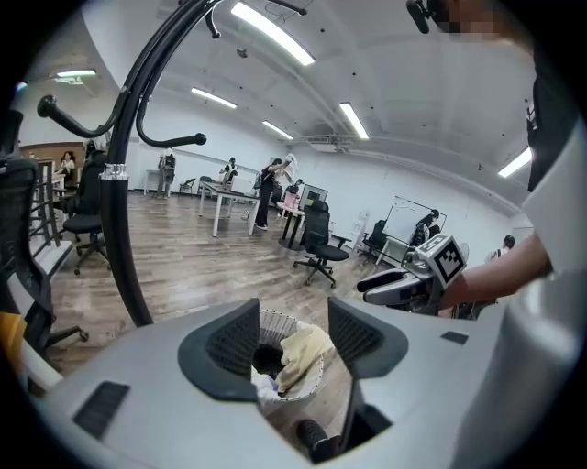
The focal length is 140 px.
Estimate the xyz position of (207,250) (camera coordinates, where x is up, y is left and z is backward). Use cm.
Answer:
(-20.4, 112.8, -164.1)

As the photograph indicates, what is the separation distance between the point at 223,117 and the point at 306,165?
339.7 centimetres

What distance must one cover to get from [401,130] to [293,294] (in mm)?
4492

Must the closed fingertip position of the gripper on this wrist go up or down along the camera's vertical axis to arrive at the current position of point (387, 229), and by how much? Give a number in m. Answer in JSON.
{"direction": "up", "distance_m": 0.177}

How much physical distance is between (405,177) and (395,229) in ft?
5.546

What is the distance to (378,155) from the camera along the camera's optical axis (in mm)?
3057

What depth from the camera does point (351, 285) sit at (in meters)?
1.938

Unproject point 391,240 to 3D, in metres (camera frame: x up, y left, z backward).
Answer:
(-0.128, -2.285, -2.854)

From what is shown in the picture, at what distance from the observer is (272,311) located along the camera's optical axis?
2.184 ft

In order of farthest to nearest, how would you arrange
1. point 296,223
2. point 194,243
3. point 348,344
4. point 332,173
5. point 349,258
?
1. point 332,173
2. point 349,258
3. point 296,223
4. point 194,243
5. point 348,344

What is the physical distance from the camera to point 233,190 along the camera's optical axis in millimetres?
2142

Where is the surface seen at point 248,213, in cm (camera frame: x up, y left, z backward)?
(62.2, 133.7, -391.9)

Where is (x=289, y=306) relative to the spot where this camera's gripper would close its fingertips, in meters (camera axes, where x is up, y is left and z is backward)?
(-0.635, 0.050, -1.131)

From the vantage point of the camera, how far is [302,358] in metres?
0.504

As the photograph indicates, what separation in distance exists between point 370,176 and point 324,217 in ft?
8.923

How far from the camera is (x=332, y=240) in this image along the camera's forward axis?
13.017 feet

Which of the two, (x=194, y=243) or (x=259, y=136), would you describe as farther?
(x=259, y=136)

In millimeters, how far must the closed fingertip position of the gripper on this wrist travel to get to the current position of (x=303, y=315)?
1280

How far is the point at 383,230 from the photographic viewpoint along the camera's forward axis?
278.1 centimetres

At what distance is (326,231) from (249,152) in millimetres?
4477

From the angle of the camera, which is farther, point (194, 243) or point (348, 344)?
point (194, 243)

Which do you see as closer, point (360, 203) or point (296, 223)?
point (296, 223)

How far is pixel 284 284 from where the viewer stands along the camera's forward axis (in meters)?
1.541

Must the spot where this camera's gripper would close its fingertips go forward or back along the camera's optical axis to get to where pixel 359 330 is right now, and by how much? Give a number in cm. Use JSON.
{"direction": "back", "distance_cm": 4.9}

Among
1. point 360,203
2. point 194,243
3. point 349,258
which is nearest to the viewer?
point 194,243

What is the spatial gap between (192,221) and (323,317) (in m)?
2.699

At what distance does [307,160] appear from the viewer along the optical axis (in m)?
4.940
